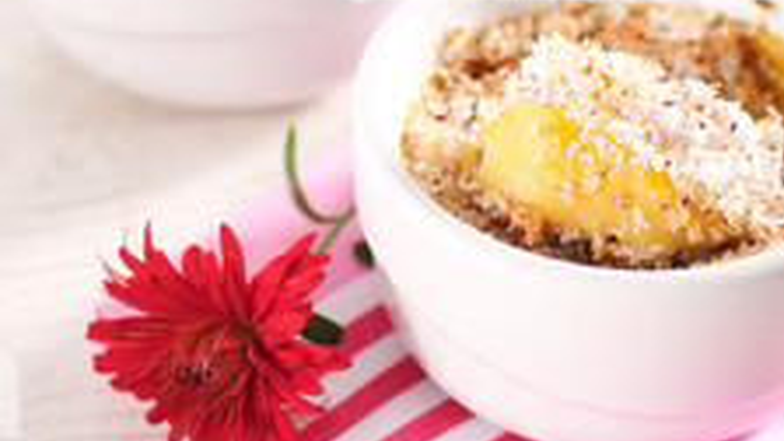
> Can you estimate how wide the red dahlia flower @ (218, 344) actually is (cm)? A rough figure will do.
To grasp the red dahlia flower @ (218, 344), the gripper must open about 4 centimetres.
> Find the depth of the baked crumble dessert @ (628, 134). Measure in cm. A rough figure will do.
The distance from the camera to the baked crumble dessert @ (628, 134) is 60 centimetres.
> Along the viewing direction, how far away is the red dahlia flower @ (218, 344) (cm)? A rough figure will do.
The red dahlia flower @ (218, 344) lies at roughly 61 centimetres from the camera.
